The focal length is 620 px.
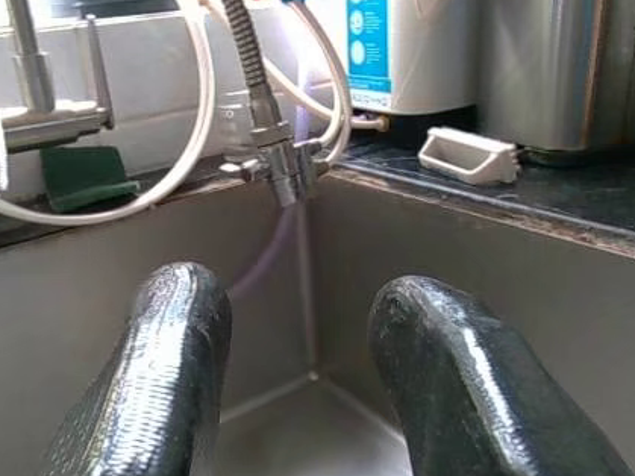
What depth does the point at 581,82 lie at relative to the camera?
1.445 ft

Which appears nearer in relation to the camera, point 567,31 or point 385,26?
point 567,31

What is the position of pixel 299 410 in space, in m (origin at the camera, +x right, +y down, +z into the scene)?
(-0.019, 0.167, 0.582)

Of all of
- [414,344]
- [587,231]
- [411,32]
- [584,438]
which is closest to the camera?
[584,438]

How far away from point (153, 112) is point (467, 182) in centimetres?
26.3

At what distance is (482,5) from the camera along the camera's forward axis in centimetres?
48.5

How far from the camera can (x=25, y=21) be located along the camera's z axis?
0.397m

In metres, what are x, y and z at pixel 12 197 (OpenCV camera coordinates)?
(-0.230, -0.030, 0.441)

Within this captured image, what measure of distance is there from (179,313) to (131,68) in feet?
1.503

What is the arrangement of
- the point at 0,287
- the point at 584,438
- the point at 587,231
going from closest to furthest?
the point at 584,438
the point at 587,231
the point at 0,287

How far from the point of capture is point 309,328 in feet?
1.945

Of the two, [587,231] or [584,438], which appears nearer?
[584,438]

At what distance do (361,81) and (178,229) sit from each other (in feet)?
0.697

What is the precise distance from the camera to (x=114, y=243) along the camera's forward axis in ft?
1.493

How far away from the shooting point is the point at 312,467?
1.695 feet

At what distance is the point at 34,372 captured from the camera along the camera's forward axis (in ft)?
1.453

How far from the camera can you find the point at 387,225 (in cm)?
47.1

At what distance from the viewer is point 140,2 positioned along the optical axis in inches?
20.26

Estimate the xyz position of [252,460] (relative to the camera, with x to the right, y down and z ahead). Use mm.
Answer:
(-58, 196, 525)

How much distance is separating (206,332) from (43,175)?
1.405ft

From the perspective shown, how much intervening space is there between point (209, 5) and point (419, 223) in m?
0.218

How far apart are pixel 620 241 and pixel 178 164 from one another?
31.3 cm

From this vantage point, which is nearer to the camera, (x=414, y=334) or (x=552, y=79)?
(x=414, y=334)
